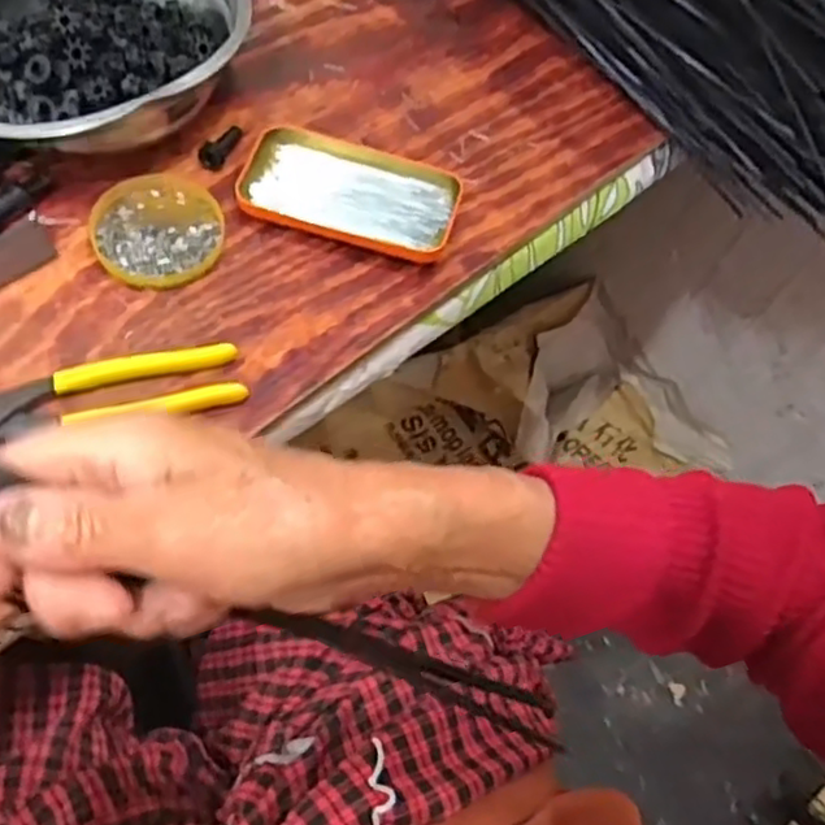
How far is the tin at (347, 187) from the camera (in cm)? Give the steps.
Opposite edges: (244, 164), (453, 224)
Physical span ≈ 14.7 cm
Span in the image = √((453 − 244)² + (224 − 164)²) = 217 px
Focal length ≈ 820 px
Depth = focal length × physical span / span in the image = 820 × 14.7 / 217 = 55.5 cm
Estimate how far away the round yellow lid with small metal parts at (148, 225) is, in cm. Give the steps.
Opposite edges: (88, 232), (225, 232)
Physical span ≈ 8.9 cm
Span in the image = 225 − 88 = 137 px
Depth = focal length × physical span / span in the image = 820 × 8.9 / 137 = 53.3 cm
